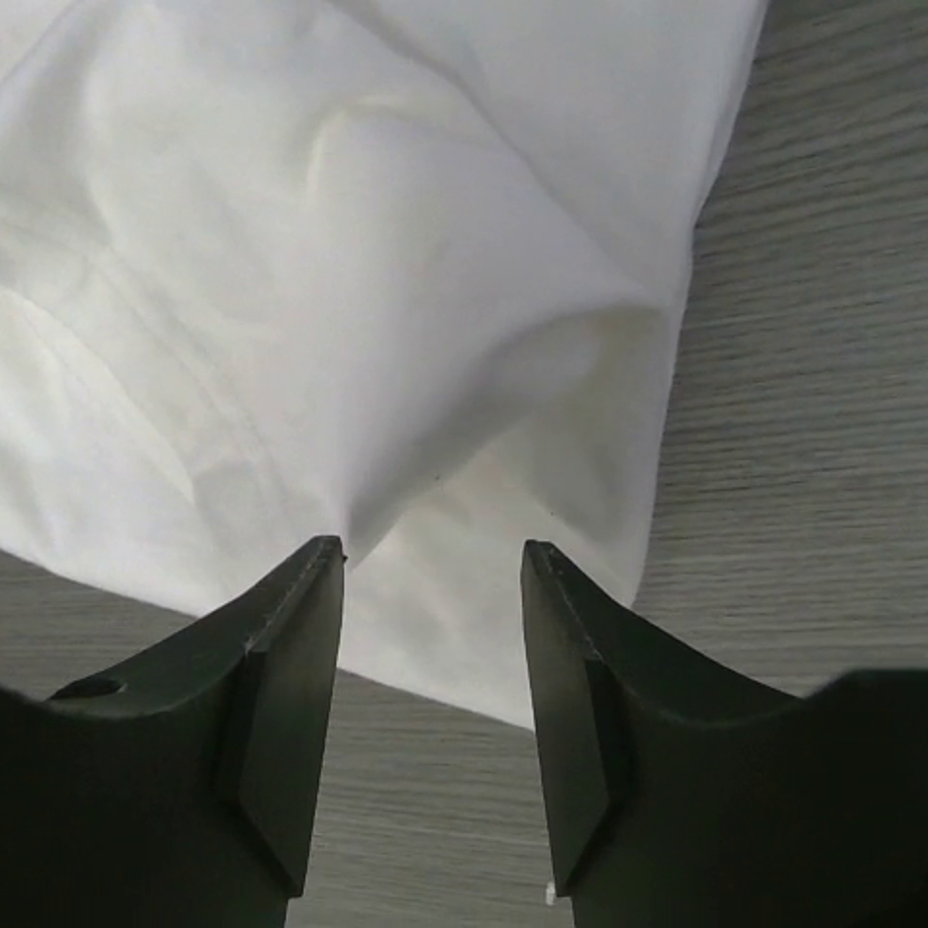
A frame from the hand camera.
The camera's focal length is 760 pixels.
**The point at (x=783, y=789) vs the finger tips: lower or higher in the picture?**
In the picture, the point at (x=783, y=789) appears lower than the finger tips.

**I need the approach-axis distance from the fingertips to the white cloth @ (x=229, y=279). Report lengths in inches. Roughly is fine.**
2 inches more.

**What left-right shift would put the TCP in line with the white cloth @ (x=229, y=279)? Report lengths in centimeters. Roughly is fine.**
Should be 4 centimeters to the left.

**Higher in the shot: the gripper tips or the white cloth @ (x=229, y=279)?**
The white cloth @ (x=229, y=279) is higher in the shot.

